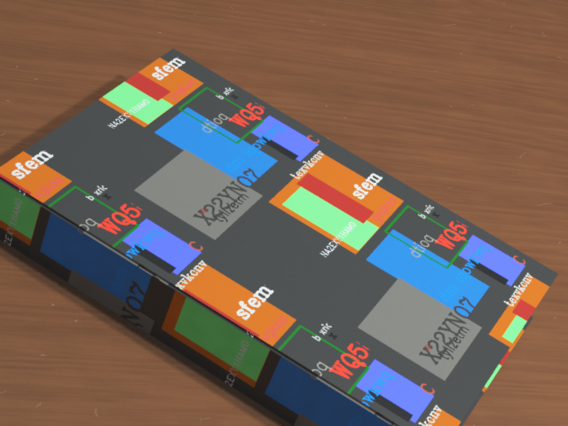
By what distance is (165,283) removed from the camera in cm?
55.1

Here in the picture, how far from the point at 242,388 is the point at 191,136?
0.122 m

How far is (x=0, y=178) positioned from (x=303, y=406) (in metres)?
0.144

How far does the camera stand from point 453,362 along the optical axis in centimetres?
56.6

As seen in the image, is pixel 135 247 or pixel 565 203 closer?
pixel 135 247

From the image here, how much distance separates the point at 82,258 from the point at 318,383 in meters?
0.103

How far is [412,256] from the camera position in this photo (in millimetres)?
609

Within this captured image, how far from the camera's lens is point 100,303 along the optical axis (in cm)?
57.0

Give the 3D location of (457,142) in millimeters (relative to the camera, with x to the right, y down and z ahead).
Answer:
(86, -35, 739)

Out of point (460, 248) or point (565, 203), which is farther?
point (565, 203)

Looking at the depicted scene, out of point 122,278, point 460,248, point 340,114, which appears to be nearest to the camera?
point 122,278

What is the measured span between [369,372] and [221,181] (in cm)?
11.0

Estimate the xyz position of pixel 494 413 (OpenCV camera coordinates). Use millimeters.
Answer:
(84, 80, 593)

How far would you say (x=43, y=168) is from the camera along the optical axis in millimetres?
578

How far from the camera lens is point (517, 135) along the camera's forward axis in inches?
30.01

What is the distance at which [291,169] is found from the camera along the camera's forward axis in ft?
2.066

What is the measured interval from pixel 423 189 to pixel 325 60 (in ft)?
0.331

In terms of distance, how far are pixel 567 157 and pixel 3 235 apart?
1.034ft

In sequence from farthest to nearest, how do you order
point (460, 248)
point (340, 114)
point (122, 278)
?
1. point (340, 114)
2. point (460, 248)
3. point (122, 278)

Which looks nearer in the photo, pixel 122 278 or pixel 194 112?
pixel 122 278

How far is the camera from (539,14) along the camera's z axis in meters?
0.875

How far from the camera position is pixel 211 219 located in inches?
23.09

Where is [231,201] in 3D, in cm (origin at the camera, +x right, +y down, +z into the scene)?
(-2.1, -0.5, 60.0)
